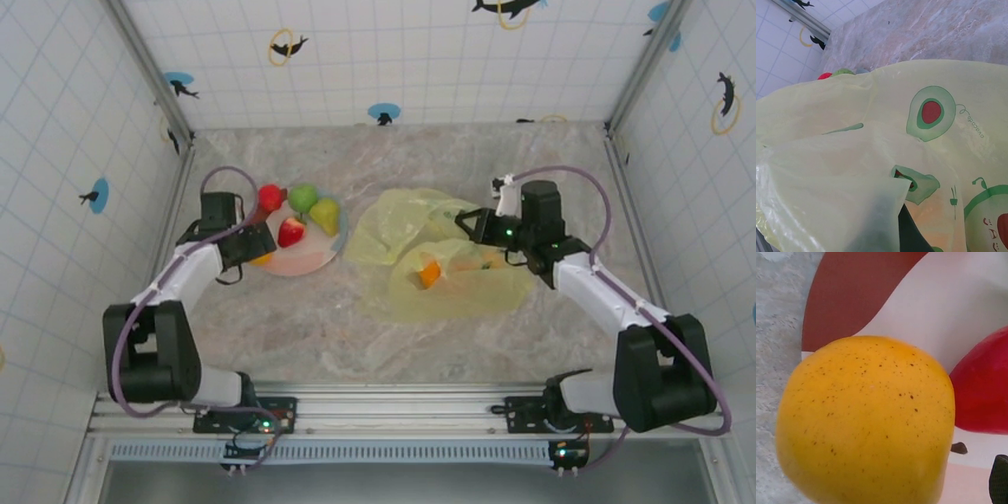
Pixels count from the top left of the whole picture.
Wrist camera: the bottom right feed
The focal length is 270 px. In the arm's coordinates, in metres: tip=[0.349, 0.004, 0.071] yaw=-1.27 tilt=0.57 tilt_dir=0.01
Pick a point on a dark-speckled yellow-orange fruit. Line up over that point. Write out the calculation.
Dark-speckled yellow-orange fruit: at (866, 428)
Spot straight below the gripper: (861, 470)
Error right in the picture ≈ 0.002 m
Error up in the picture ≈ 0.015 m
Picture right, in the arm's axes = (cos(yaw), sin(yaw)) = (cos(-1.27), sin(-1.27)) = (0.296, -0.955)
Picture up, in the arm's axes = (-sin(yaw), cos(yaw)) = (0.955, 0.296)
Move = error right * picture right + error up * picture up = 0.002 * (0.296, -0.955) + 0.015 * (0.955, 0.296) = (0.015, 0.003) m
New position = tip + move = (0.349, 0.004) + (0.015, 0.003) = (0.364, 0.007) m
Length of the move = sqrt(0.015^2 + 0.003^2) = 0.015 m
Already lined up (within 0.02 m)? 0.015 < 0.02, so yes
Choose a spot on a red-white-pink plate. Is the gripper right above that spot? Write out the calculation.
Red-white-pink plate: at (962, 294)
Spot straight below the gripper: (861, 470)
Error right in the picture ≈ 0.079 m
Error up in the picture ≈ 0.092 m
Picture right, in the arm's axes = (cos(yaw), sin(yaw)) = (cos(-1.27), sin(-1.27)) = (0.296, -0.955)
Picture up, in the arm's axes = (-sin(yaw), cos(yaw)) = (0.955, 0.296)
Move = error right * picture right + error up * picture up = 0.079 * (0.296, -0.955) + 0.092 * (0.955, 0.296) = (0.111, -0.048) m
New position = tip + move = (0.349, 0.004) + (0.111, -0.048) = (0.460, -0.044) m
Length of the move = sqrt(0.111^2 + (-0.048)^2) = 0.121 m
Lined up (within 0.02 m)? 0.121 >= 0.02, so no
